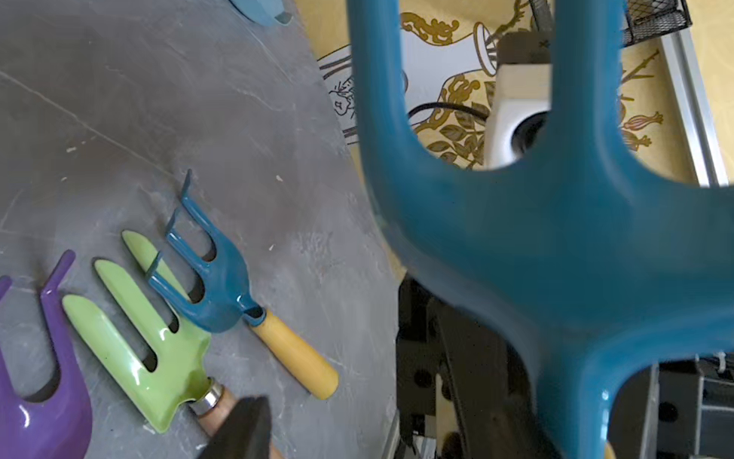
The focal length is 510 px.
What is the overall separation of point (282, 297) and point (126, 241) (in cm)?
16.1

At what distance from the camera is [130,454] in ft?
0.958

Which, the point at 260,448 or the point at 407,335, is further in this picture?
the point at 407,335

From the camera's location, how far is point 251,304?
0.393 meters

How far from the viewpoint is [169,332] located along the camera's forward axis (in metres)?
0.321

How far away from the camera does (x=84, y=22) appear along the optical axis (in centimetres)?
30.4

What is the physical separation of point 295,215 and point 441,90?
11.26 inches

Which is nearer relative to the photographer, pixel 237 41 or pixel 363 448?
pixel 237 41

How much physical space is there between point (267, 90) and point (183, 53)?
117 millimetres

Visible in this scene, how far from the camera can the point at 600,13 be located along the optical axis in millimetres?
63

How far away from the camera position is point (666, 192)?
0.076 meters

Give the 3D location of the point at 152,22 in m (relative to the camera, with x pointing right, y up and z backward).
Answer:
(-0.160, 0.146, -0.360)

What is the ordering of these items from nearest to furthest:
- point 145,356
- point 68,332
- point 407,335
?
point 407,335
point 68,332
point 145,356

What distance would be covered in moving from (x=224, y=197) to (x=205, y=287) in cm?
7.4

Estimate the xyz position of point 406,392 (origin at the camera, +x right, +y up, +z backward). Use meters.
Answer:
(0.016, -0.058, -0.213)

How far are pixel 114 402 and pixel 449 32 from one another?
0.525 metres

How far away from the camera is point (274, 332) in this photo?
40.1cm

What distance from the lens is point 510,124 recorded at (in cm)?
14.5

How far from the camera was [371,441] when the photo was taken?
536 millimetres

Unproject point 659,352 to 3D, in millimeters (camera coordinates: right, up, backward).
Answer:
(43, -16, -77)

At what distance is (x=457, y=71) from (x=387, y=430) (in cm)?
40.5

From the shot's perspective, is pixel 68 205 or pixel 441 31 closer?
pixel 68 205

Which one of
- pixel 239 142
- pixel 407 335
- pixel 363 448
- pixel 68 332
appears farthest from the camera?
pixel 363 448
